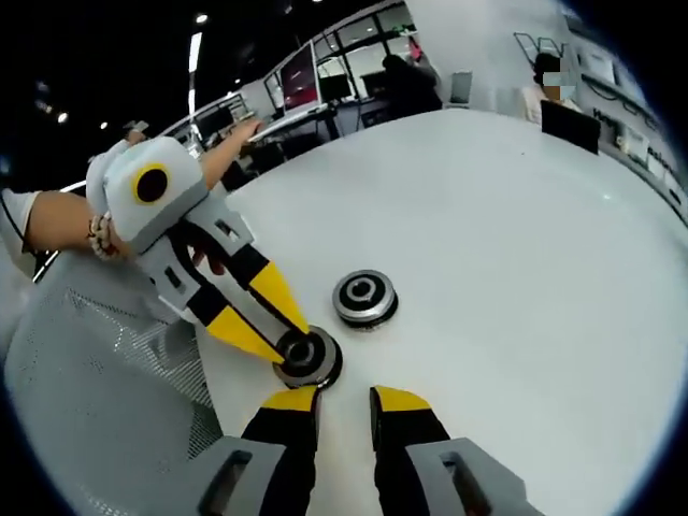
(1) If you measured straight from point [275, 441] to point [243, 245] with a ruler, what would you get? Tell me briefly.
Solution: Just about 0.116 meters.
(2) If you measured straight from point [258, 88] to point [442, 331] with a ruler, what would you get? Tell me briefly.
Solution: Just about 5.904 meters.
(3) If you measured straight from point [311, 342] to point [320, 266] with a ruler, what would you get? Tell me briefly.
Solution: Just about 0.089 meters.
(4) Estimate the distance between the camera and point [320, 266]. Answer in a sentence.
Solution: It's about 0.206 meters away.
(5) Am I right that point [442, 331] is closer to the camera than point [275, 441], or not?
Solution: no
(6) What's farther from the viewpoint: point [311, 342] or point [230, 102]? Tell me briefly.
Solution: point [230, 102]
